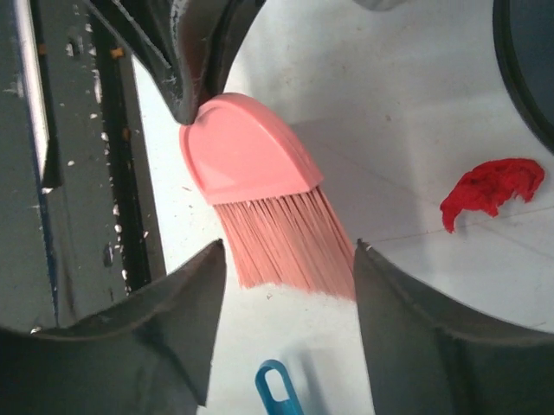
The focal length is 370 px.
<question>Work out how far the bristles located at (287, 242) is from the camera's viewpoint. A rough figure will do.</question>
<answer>Depth: 18 centimetres.</answer>
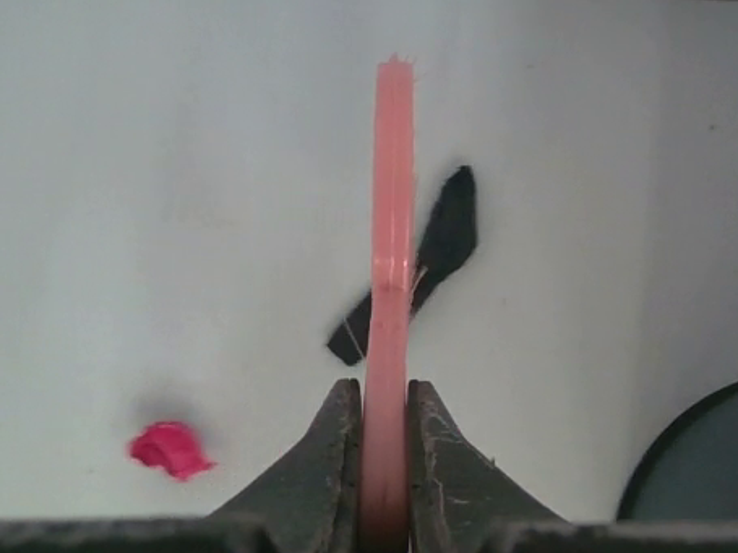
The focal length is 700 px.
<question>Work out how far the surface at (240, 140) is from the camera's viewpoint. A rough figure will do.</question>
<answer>Depth: 46 centimetres.</answer>
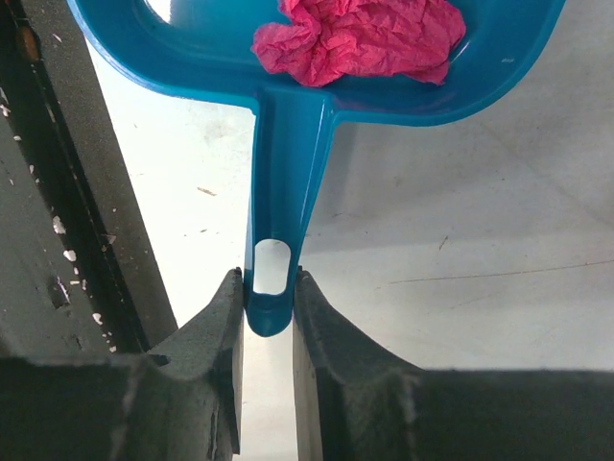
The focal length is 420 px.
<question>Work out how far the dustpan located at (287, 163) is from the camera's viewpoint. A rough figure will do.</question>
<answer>Depth: 12 centimetres.</answer>
